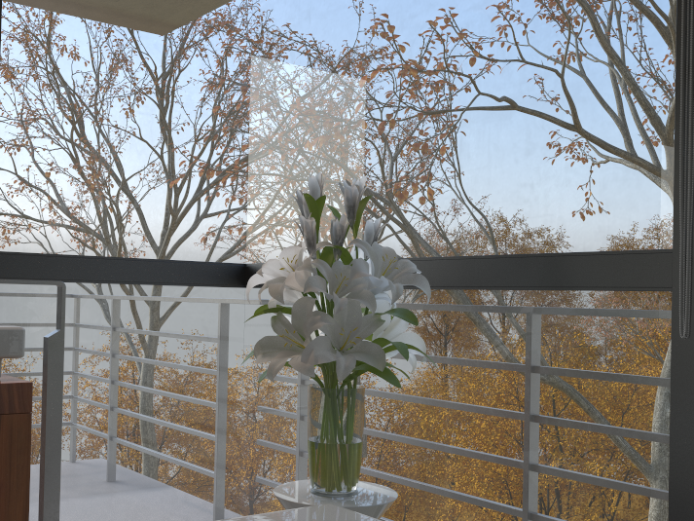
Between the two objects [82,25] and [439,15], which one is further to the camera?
[82,25]

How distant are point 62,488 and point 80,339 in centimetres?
343

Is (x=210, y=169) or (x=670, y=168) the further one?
(x=210, y=169)

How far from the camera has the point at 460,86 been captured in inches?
183

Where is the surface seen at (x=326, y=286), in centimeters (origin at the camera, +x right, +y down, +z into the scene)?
(-5, 6, 212)

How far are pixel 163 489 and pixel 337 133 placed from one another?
20.1 ft

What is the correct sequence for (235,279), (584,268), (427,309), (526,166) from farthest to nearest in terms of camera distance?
1. (427,309)
2. (526,166)
3. (235,279)
4. (584,268)

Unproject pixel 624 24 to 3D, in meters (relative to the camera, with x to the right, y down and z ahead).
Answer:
(1.26, -1.07, 4.03)

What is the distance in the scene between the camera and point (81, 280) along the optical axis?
2.90 m

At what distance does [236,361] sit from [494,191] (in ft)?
7.71

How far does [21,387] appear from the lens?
229 cm

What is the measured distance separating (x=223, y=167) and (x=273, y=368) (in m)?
4.34

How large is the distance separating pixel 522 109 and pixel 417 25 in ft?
23.5

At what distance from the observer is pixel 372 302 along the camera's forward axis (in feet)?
6.54

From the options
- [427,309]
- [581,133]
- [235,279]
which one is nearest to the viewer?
[235,279]

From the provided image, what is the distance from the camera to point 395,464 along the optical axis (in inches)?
2319

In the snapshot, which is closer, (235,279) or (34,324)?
(235,279)

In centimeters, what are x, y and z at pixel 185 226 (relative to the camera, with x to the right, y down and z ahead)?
(-111, -23, 590)

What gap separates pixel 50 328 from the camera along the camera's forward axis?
5.10 m

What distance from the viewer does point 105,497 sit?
7951 millimetres

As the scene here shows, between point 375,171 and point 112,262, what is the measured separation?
239 cm

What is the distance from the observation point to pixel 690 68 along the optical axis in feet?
6.25

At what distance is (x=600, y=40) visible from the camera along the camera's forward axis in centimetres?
1249
